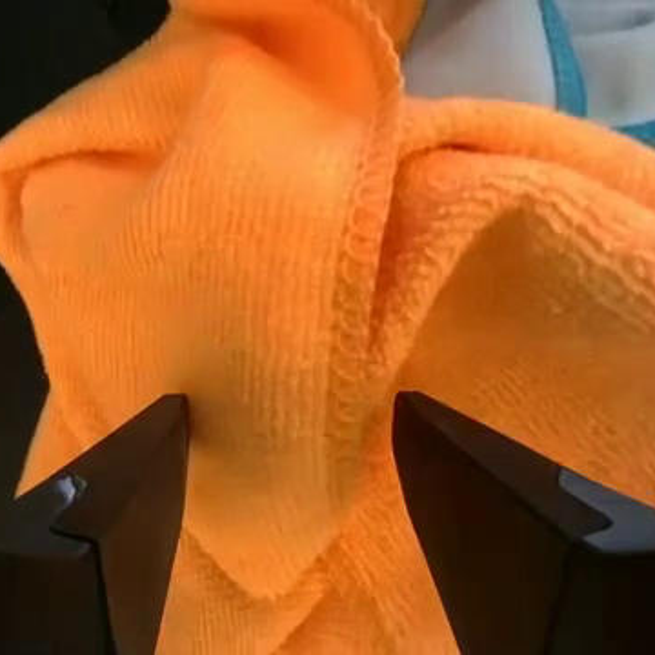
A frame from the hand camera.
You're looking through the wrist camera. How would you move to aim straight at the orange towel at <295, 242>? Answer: 0.3 centimetres to the left; 3.5 centimetres up
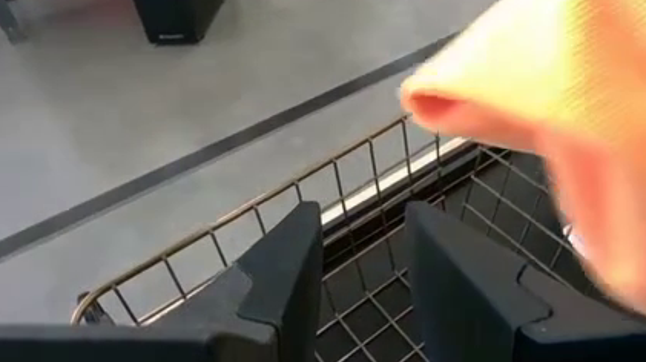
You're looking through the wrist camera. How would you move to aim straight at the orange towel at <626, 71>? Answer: 8.4 centimetres to the right; 2.2 centimetres up
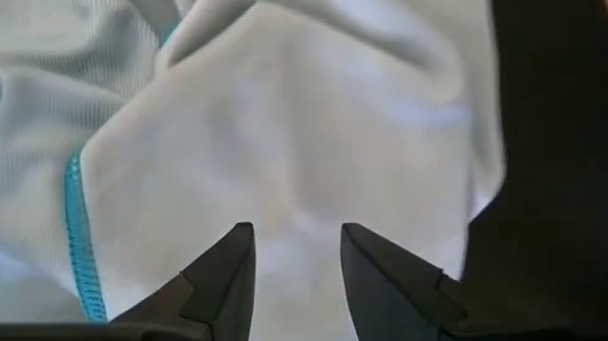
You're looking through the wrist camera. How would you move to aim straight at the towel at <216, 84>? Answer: 2.6 centimetres to the left; 3.6 centimetres up
